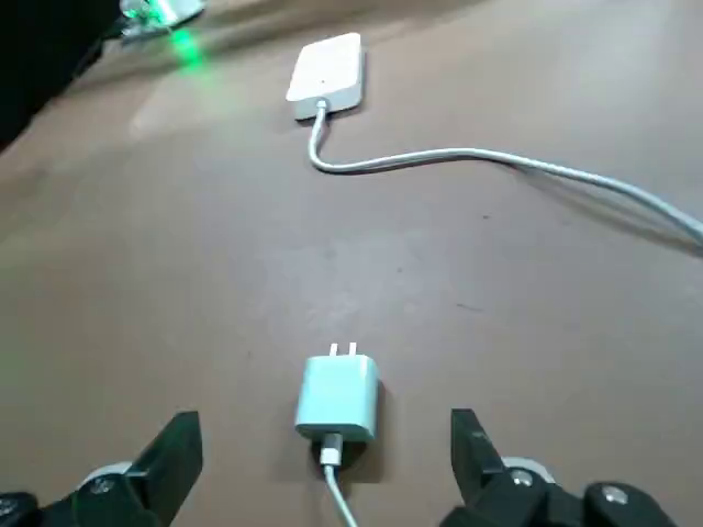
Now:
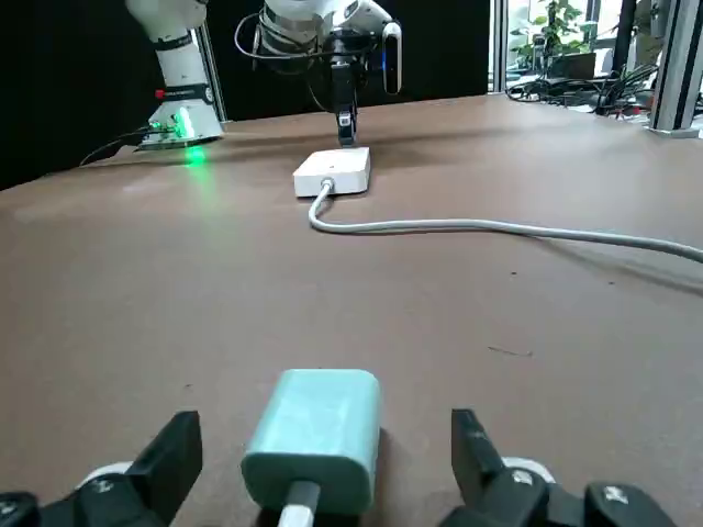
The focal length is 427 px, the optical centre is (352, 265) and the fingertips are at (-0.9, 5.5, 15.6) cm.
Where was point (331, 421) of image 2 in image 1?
[345, 400]
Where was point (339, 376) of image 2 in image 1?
[347, 363]
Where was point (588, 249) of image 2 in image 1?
[559, 179]
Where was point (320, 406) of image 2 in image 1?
[337, 389]
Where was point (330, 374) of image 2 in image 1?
[340, 363]
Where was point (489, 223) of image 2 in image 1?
[472, 151]
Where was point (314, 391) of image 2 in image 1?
[332, 377]
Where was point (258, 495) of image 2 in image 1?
[308, 438]
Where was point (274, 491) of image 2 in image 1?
[316, 436]
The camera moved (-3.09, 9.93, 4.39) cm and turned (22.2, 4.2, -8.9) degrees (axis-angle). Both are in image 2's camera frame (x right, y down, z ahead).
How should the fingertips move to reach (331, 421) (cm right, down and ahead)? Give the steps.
Same point in image 1: (345, 400)
Lens distortion: small
Without the rotation = (345, 400) rotated by (-22.2, -4.2, 8.9) degrees = (267, 615)
Parallax in y = 615 − 421 = 194 px
Pixels from centre = 615 − 265 = 350 px
Depth = (focal length × move down − pixels from centre × move ahead) ÷ parallax = (427 × 9.93 − 350 × 4.39) ÷ 194 = (4240.11 − 1536.5) ÷ 194 = 2703.61 ÷ 194 = 13.9 cm
Right of the camera = (x − centre x) × depth ÷ focal length = (331 − 352) × 13.9 ÷ 427 = -0.7 cm
Down from the camera = (y − centre y) × depth ÷ focal length = (421 − 265) × 13.9 ÷ 427 = 5.1 cm
Offset = (right, down, depth) − fingertips = (-0.7, 5.1, 13.9) − (-0.9, 5.5, 15.6) = (0.2, -0.4, -1.7) cm
Between the fingers? yes
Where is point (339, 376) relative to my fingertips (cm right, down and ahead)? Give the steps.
Same point in image 1: (347, 363)
Lens distortion: small
Without the rotation = (347, 363) rotated by (-22.2, -4.2, 8.9) degrees = (279, 561)
Parallax in y = 561 − 376 = 185 px
Pixels from centre = 561 − 265 = 296 px
Depth = (focal length × move down − pixels from centre × move ahead) ÷ parallax = (427 × 9.93 − 296 × 4.39) ÷ 185 = (4240.11 − 1299.44) ÷ 185 = 2940.67 ÷ 185 = 15.9 cm
Right of the camera = (x − centre x) × depth ÷ focal length = (339 − 352) × 15.9 ÷ 427 = -0.5 cm
Down from the camera = (y − centre y) × depth ÷ focal length = (376 − 265) × 15.9 ÷ 427 = 4.1 cm
Offset = (right, down, depth) − fingertips = (-0.5, 4.1, 15.9) − (-0.9, 5.5, 15.6) = (0.4, -1.4, 0.3) cm
Between the fingers? maybe
